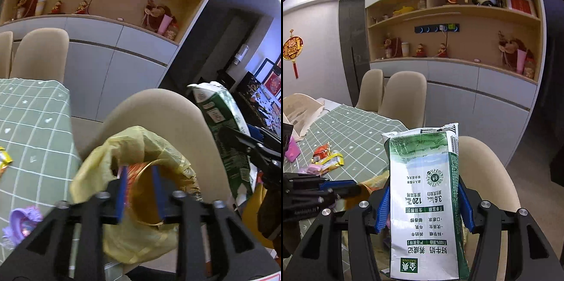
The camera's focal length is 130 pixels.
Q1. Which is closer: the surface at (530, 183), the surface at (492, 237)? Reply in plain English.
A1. The surface at (492, 237), I think.

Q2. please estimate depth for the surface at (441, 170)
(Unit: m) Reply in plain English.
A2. About 0.099 m from the camera.

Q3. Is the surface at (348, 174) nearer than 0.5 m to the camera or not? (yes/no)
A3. Yes

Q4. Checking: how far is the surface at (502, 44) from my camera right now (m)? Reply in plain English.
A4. Estimated at 0.708 m.

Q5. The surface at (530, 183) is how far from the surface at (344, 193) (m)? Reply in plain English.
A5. Around 1.607 m, point to point.

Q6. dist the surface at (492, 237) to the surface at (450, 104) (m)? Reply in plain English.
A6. They're about 1.075 m apart.

